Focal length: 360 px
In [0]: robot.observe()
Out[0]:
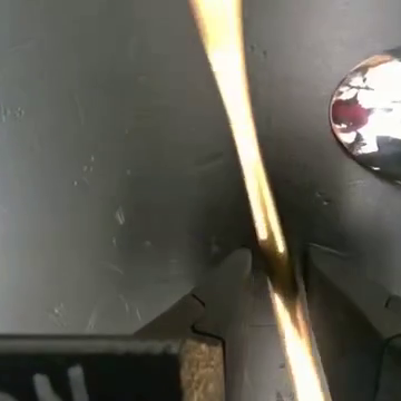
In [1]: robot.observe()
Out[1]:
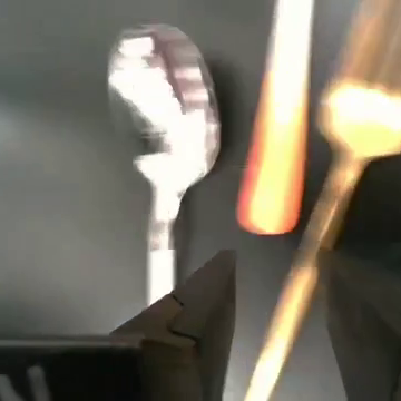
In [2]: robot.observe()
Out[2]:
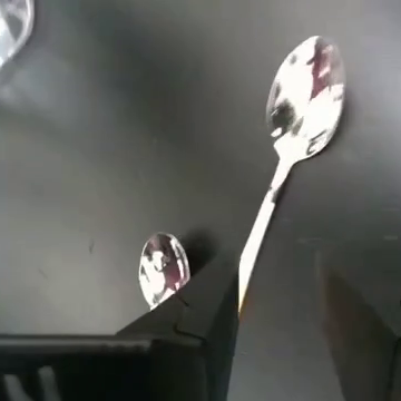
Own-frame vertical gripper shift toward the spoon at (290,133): Up
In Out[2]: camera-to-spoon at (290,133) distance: 173 mm
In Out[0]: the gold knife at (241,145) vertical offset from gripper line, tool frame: 35 mm up
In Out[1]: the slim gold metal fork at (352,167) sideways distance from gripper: 23 mm to the right
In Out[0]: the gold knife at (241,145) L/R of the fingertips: Left
